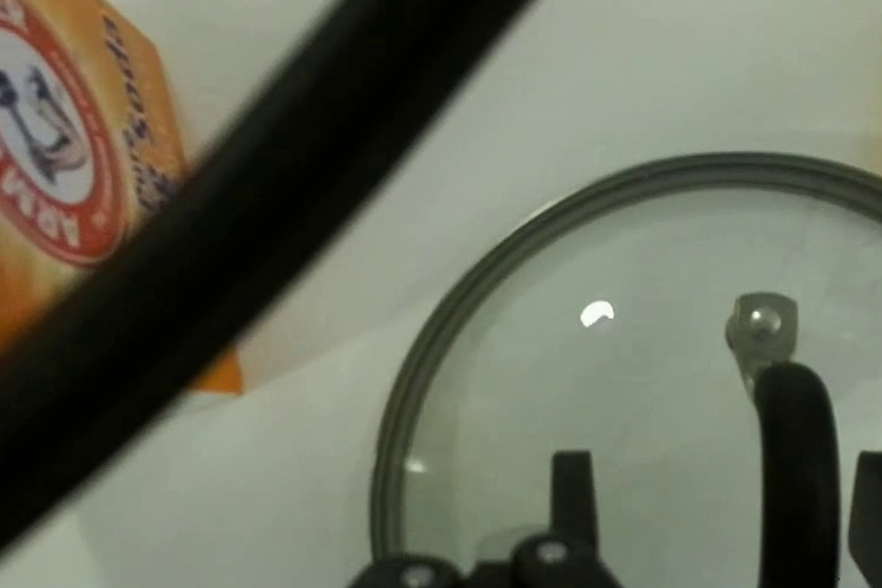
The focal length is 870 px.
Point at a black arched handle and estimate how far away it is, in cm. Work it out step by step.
Pixel: (799, 438)
Edge pixels: (761, 524), (838, 526)
Span in the image = √((838 − 761)² + (526 − 524)²) = 77 px
Actual span ≈ 1.2 cm
Distance = focal length × actual span ÷ span in the image = 870 × 1.2 ÷ 77 = 13.6 cm
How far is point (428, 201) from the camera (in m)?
0.213
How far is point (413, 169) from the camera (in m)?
0.213
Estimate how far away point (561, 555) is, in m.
0.124
